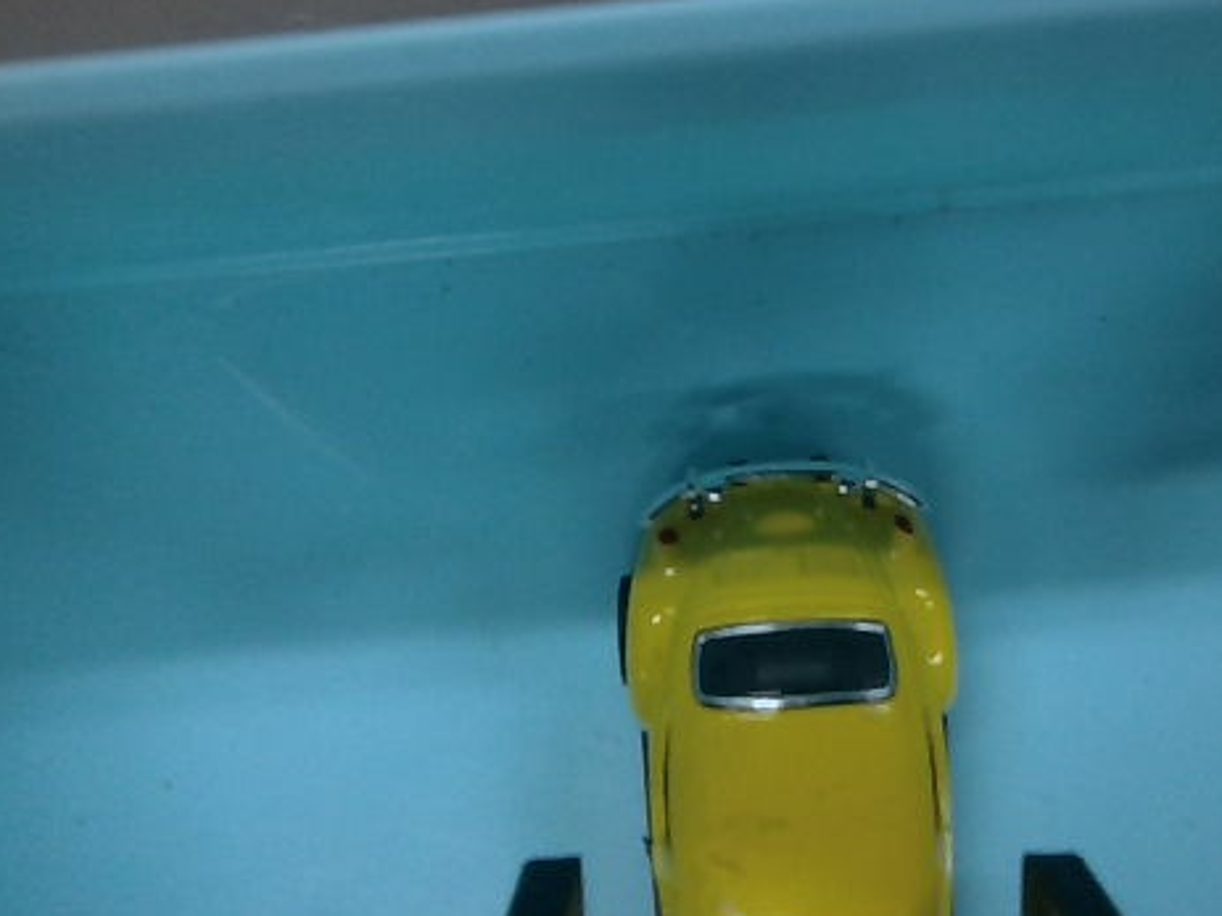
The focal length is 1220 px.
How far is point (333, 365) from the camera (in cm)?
18.4
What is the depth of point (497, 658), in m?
0.19
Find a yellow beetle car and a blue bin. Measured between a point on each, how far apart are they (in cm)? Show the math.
Yellow beetle car: at (785, 608), depth ≈ 15.8 cm
Blue bin: at (291, 360), depth ≈ 18.4 cm
Gap across the image ≈ 8.1 cm
Depth gap = 18.4 − 15.8 = 2.6 cm
Straight-line distance = √(gap across the image² + depth gap²) = √(8.1² + 2.6²) = 8.5 cm
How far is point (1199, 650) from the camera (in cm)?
18.8
